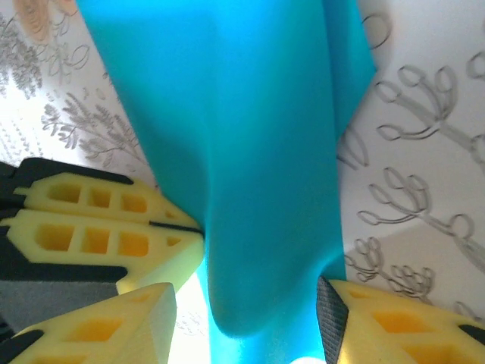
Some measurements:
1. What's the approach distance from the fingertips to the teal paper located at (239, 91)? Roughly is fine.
17 mm in the pointing direction.
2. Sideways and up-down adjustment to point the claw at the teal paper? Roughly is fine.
2 mm left and 59 mm up to line up with the teal paper.
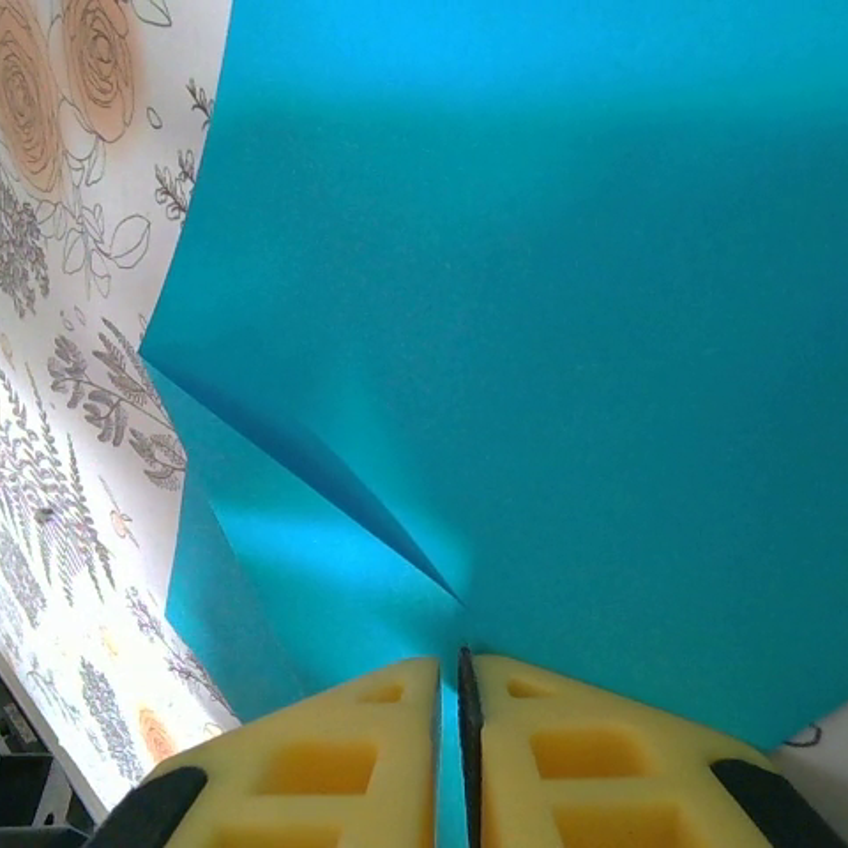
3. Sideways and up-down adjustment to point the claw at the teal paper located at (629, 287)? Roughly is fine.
15 mm right and 57 mm up to line up with the teal paper located at (629, 287).
